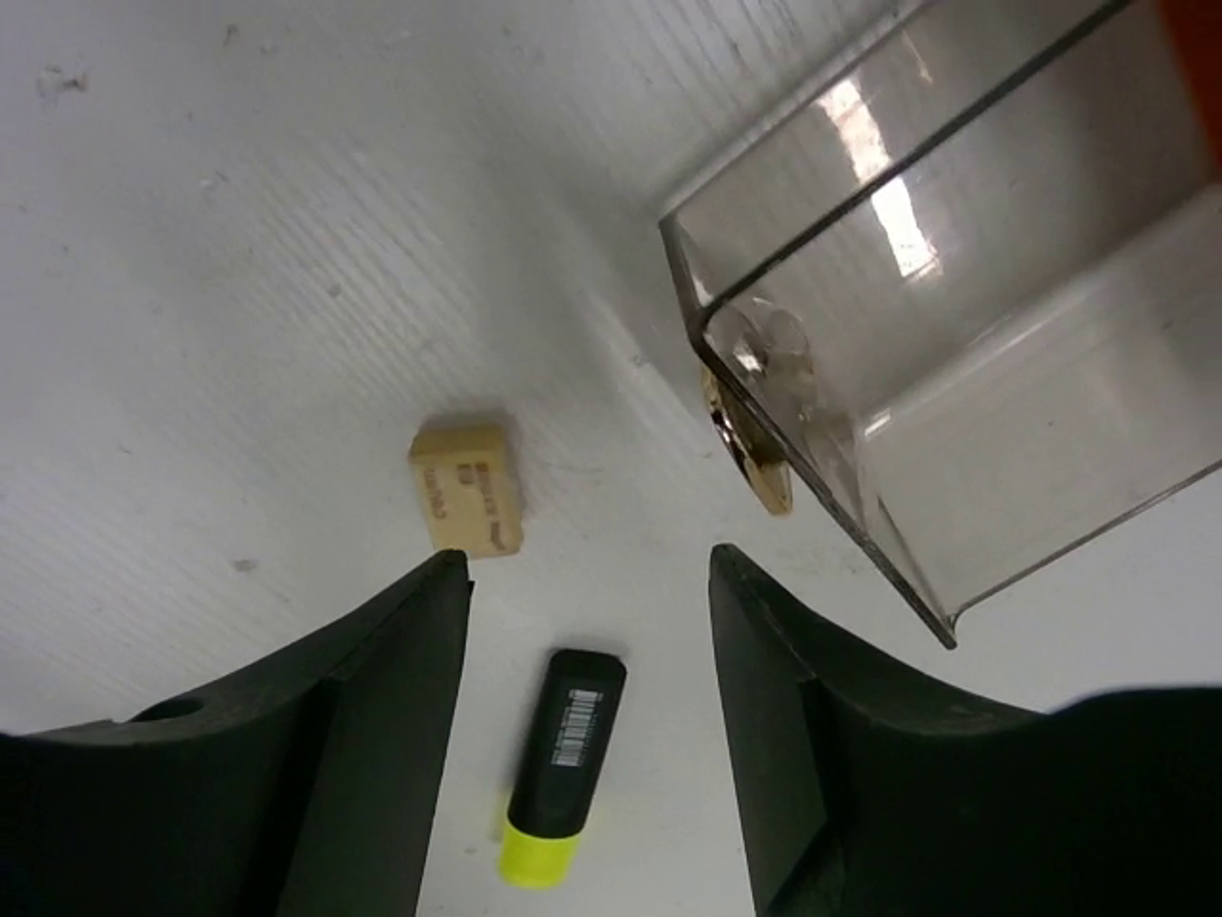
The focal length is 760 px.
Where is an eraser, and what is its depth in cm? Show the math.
Pixel: (468, 488)
Endpoints: (453, 423), (482, 556)
Size in the image = √((482 − 453)² + (556 − 423)²) = 136 px
Real size ≈ 3.5 cm
Distance = focal length × real size / size in the image = 760 × 3.5 / 136 = 19.6 cm
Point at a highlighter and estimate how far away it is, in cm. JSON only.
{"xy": [564, 767], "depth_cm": 23.9}
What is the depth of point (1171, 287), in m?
0.177
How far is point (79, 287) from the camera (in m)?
0.166
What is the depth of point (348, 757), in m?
0.082
